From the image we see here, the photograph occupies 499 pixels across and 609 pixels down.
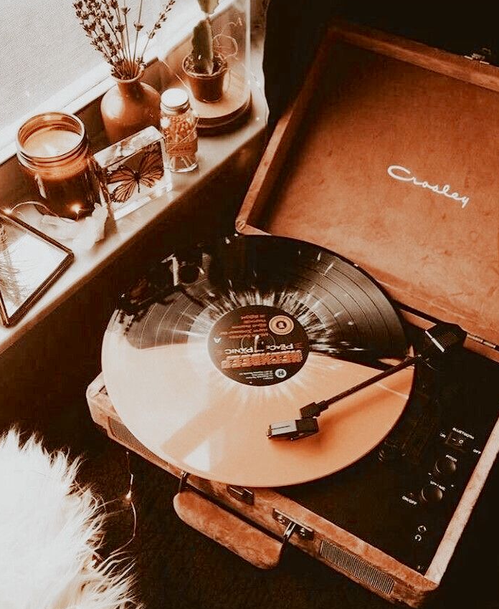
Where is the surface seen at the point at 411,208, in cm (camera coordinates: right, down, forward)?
(26, -16, 103)

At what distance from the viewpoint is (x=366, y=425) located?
2.73 feet

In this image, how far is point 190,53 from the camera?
1156 mm

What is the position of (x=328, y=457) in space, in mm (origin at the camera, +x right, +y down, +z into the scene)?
(101, 197, 808)

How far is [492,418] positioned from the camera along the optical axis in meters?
0.87

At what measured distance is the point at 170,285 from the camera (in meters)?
0.98

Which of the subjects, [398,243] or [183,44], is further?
[183,44]

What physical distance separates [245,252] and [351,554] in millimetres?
477

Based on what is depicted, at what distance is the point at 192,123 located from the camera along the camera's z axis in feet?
3.46

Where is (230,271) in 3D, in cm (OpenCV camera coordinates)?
(-3, -5, 99)

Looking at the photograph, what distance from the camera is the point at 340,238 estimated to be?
3.47 feet

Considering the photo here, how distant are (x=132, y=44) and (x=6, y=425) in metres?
0.76

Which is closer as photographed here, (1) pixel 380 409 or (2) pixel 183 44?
(1) pixel 380 409

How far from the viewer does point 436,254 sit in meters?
1.00

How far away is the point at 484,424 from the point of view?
0.87 metres

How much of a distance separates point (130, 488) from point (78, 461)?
115mm

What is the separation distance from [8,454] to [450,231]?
764mm

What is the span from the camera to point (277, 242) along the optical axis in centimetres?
102

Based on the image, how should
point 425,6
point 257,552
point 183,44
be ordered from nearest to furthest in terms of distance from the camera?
point 257,552 → point 425,6 → point 183,44

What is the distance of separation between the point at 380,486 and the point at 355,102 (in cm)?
64

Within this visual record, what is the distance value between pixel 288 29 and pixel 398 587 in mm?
858

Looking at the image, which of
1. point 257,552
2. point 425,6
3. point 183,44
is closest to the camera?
point 257,552
